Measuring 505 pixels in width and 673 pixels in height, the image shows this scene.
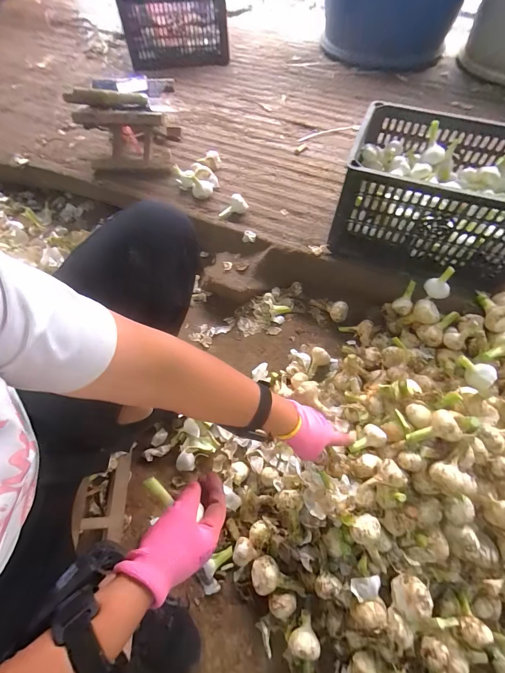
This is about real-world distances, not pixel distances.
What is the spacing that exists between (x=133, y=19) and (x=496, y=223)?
152.3cm

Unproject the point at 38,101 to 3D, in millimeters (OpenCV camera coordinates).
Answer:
(-870, -955, 1259)

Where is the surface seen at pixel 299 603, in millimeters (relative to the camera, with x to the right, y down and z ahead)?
(82, 464, 538)

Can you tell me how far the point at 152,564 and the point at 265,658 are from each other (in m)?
0.42

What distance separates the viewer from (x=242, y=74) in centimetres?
131.7

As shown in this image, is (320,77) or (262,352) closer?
(262,352)

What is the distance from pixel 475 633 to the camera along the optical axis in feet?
1.57

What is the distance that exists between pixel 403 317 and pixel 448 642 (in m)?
0.60

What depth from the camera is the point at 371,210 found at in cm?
69.7

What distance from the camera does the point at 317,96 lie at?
4.106 feet

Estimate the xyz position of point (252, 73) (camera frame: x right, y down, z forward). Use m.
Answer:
(-0.001, -1.115, 1.311)

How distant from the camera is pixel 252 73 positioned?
4.302 feet

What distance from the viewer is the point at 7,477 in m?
0.20

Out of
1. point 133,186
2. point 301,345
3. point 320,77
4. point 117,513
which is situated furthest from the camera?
point 320,77

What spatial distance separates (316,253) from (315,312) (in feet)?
0.51

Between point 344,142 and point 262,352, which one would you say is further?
point 344,142

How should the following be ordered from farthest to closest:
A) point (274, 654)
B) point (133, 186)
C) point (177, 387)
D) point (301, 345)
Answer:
point (133, 186), point (301, 345), point (274, 654), point (177, 387)

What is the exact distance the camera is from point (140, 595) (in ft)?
0.97

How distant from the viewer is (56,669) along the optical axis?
25.1 cm

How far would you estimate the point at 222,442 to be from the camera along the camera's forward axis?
2.281 feet

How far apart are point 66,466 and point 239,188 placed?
2.878ft

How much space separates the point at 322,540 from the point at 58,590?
408 millimetres

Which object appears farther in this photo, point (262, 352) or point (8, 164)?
point (8, 164)
